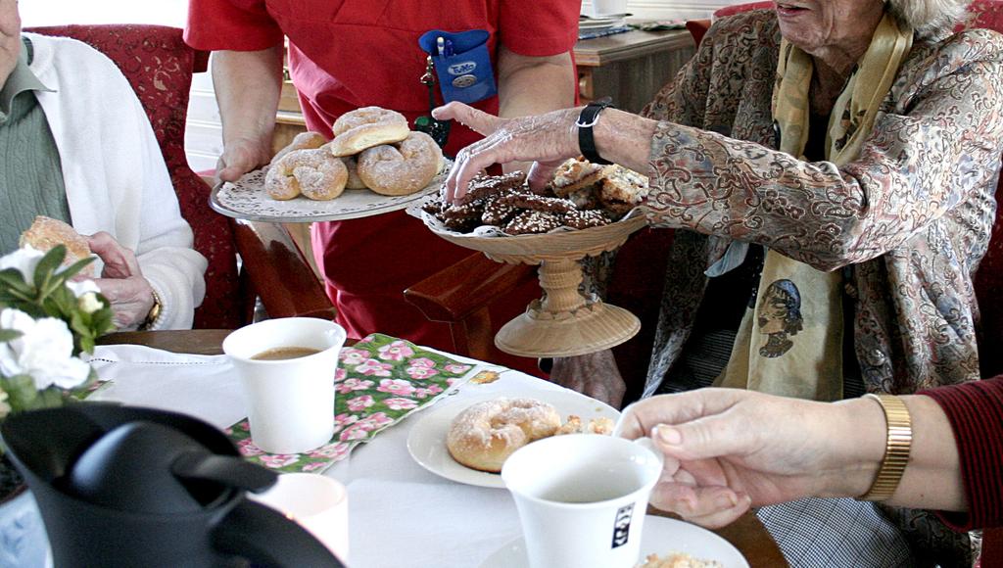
[request] At what distance from the camera does the wooden cake stand near (559, 290) appear (meters)?
[reply] Around 1.95 m.
[request] distance camera the beige scarf near (785, 282)
(in meters)
[reply] Its depth is about 1.99 m.
[request] Depth check: which is nearer the camera, the floral napkin near (366, 400) or the white plate with donut near (305, 208)?
[reply] Looks like the floral napkin.
[request] Tell me the width of the wooden cake stand near (559, 290) in the real world. (in meters)
[reply] I'd estimate 0.29 m.
